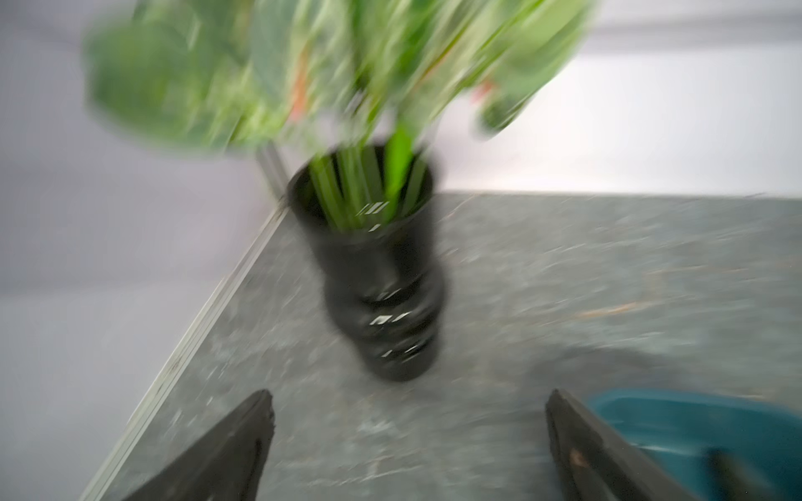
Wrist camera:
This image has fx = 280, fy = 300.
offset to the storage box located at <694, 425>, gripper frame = right: 0.196 meters, down: 0.098 meters and forward: 0.056 meters
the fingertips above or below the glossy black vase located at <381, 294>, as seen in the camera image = below
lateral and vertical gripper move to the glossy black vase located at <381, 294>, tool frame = left: 0.015 meters and down: 0.022 meters
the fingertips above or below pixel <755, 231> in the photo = below
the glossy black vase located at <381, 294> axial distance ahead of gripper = 0.090 meters
